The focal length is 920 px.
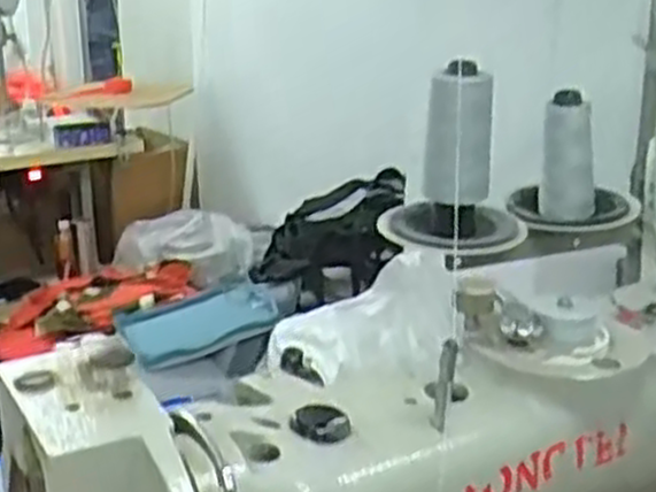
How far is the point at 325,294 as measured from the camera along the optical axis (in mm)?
1942

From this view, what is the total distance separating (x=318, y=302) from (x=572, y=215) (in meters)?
1.089

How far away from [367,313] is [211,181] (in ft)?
4.130

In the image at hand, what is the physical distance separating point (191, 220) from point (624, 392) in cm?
214.7

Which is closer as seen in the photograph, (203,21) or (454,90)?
(454,90)

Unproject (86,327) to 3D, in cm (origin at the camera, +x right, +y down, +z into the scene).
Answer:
(-54.4, 18.3, 204.9)

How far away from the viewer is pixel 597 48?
1.460 metres

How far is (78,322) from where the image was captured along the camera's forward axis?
6.846ft

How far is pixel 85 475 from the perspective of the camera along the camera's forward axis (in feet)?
0.894

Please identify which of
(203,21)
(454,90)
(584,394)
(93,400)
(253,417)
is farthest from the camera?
(203,21)

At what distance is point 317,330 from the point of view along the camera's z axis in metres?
1.680

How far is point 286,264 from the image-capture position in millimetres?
2023

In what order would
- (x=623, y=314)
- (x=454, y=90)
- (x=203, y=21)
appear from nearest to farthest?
(x=623, y=314)
(x=454, y=90)
(x=203, y=21)

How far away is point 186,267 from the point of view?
7.689 ft

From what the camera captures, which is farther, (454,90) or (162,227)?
(162,227)

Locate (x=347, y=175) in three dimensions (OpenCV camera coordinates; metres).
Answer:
(0.049, -0.177, 2.300)

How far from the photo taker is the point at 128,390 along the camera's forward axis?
0.299 meters

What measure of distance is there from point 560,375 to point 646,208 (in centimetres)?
55.9

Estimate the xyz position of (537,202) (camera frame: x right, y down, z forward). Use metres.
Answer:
(0.200, -0.041, 0.887)

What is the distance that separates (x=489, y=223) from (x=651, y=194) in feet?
0.627

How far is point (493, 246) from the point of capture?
79.7cm

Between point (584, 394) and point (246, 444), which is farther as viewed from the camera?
point (584, 394)

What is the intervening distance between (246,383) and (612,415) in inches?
6.11
